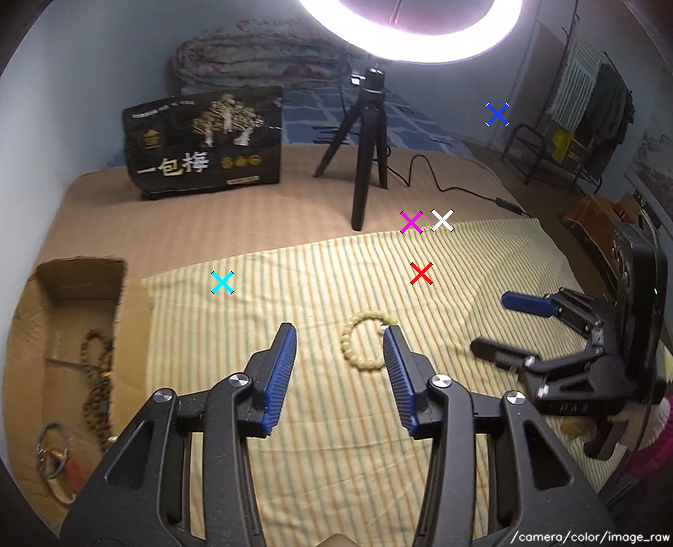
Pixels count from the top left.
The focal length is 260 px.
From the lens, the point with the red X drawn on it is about 28.9 centimeters away.
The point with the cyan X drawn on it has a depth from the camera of 24.4 centimeters.
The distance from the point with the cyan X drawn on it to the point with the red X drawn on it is 21.7 centimeters.
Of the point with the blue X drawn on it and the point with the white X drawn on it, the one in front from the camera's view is the point with the white X drawn on it.
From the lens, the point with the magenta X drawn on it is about 35.4 centimeters away.
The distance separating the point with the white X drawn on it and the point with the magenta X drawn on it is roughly 5.7 centimeters.
